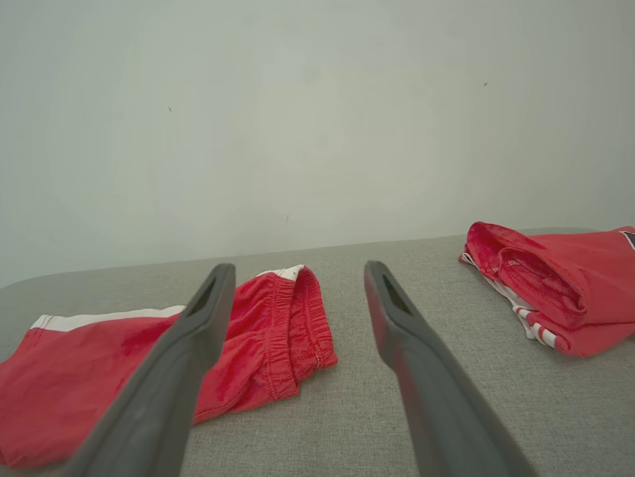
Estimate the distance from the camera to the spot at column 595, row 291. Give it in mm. 252
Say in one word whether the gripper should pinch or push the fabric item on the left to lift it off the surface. Pinch
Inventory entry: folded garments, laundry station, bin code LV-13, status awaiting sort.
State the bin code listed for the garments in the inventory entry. Bin code LV-13
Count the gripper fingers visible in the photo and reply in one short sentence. There are two gripper fingers.
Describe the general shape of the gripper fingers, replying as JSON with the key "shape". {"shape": "long and tapered with rounded tips"}
